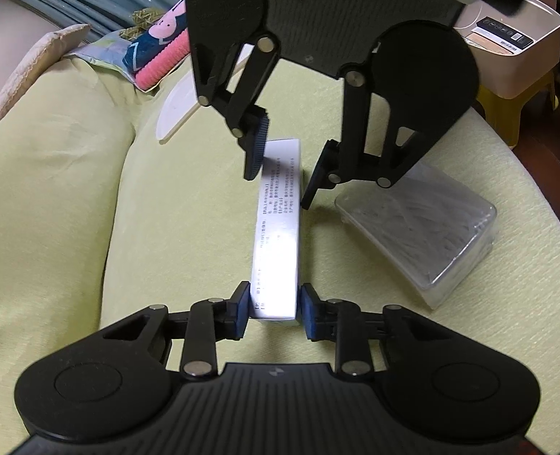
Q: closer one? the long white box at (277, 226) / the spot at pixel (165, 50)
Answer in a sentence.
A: In the comparison between the long white box at (277, 226) and the spot at pixel (165, 50), the closer to the camera is the long white box at (277, 226).
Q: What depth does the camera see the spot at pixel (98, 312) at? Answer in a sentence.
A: The spot at pixel (98, 312) has a depth from the camera of 344 mm.
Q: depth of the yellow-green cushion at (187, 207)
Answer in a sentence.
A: Relative to the camera, the yellow-green cushion at (187, 207) sits at a depth of 294 mm.
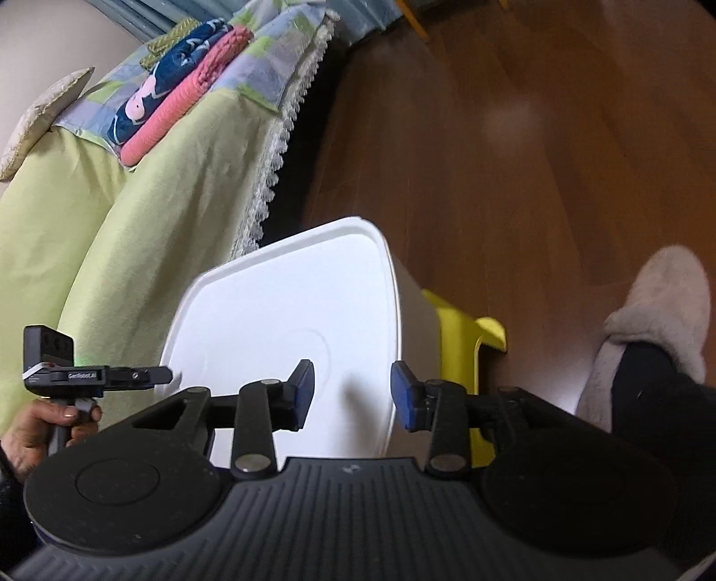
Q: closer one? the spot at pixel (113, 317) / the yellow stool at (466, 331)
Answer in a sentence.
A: In the comparison between the spot at pixel (113, 317) and the yellow stool at (466, 331), the closer to the camera is the yellow stool at (466, 331).
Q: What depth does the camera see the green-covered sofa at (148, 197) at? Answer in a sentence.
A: The green-covered sofa at (148, 197) has a depth from the camera of 511 mm.
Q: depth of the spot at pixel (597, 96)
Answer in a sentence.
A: Relative to the camera, the spot at pixel (597, 96) sits at a depth of 452 mm.
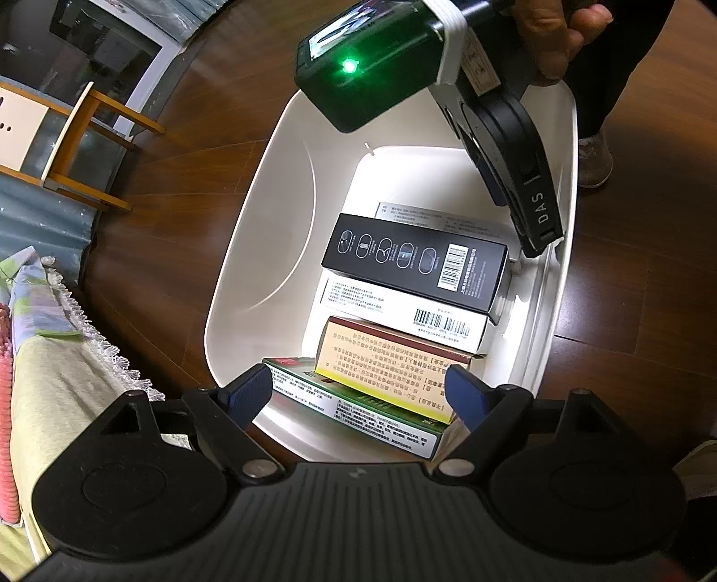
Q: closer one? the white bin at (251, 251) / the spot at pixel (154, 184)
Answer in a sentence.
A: In the comparison between the white bin at (251, 251) and the spot at pixel (154, 184), the closer to the camera is the white bin at (251, 251).
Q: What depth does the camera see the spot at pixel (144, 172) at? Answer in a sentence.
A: The spot at pixel (144, 172) has a depth from the camera of 1073 mm.
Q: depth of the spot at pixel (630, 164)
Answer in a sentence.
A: Relative to the camera, the spot at pixel (630, 164) sits at a depth of 333 mm.
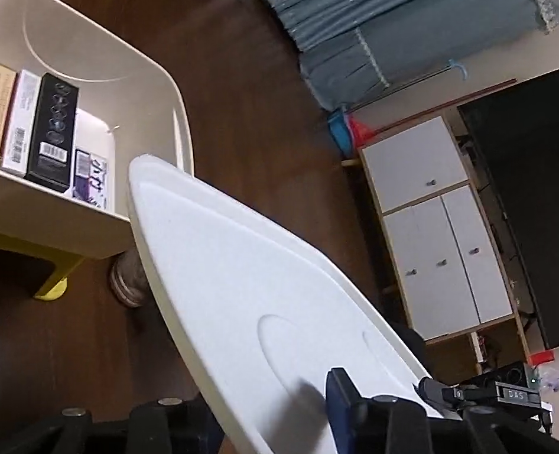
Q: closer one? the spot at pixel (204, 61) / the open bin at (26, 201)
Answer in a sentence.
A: In the comparison between the spot at pixel (204, 61) and the open bin at (26, 201), the closer to the camera is the open bin at (26, 201).
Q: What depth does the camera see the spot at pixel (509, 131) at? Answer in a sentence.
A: The spot at pixel (509, 131) has a depth from the camera of 1841 mm.
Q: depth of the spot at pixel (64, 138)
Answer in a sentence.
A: Relative to the camera, the spot at pixel (64, 138) sits at a depth of 384 mm.
